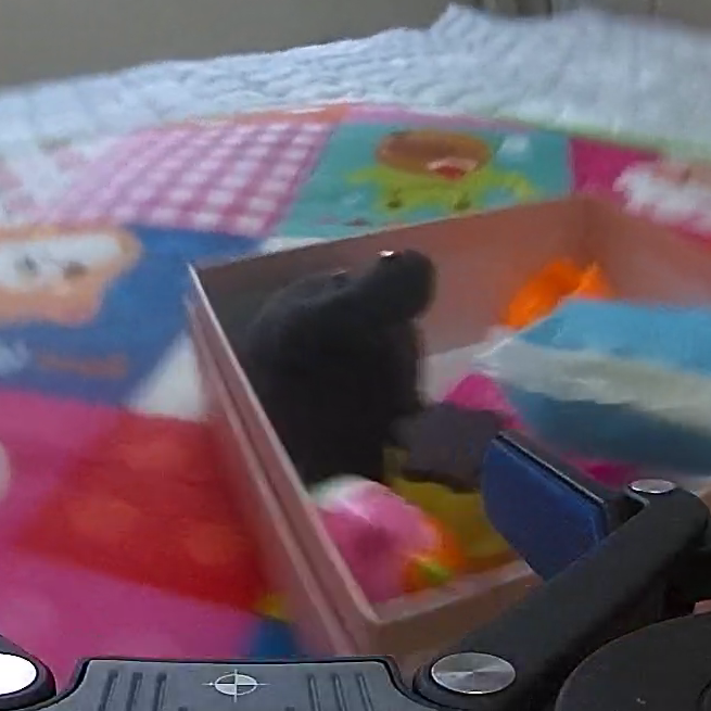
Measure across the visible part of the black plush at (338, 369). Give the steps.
Physical size ≈ 5.8 cm
Edge pixels: (250, 377), (420, 363)
Apparent size = √((420 − 250)² + (377 − 363)²) = 171 px
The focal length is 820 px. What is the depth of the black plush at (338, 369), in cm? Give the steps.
Distance from the camera = focal length × physical size ÷ apparent size = 820 × 5.8 ÷ 171 = 27.8 cm
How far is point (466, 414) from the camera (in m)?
0.244
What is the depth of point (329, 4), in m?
2.174
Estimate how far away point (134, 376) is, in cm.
37.6
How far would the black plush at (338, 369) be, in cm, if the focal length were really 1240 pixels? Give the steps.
Distance from the camera = focal length × physical size ÷ apparent size = 1240 × 5.8 ÷ 171 = 42.1 cm
